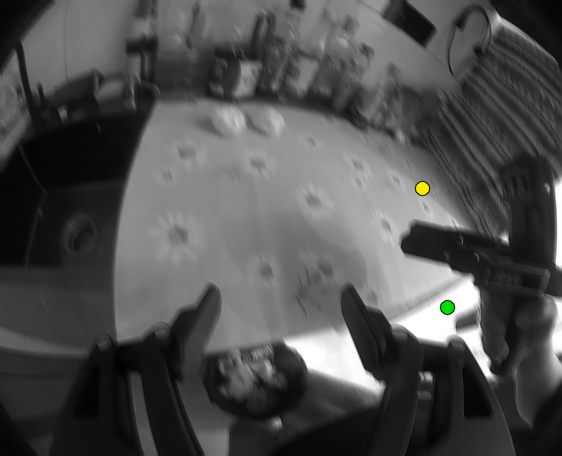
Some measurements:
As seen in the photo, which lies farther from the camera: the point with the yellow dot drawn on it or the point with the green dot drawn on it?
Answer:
point with the green dot drawn on it
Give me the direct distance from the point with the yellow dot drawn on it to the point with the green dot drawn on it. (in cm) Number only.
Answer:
170.9
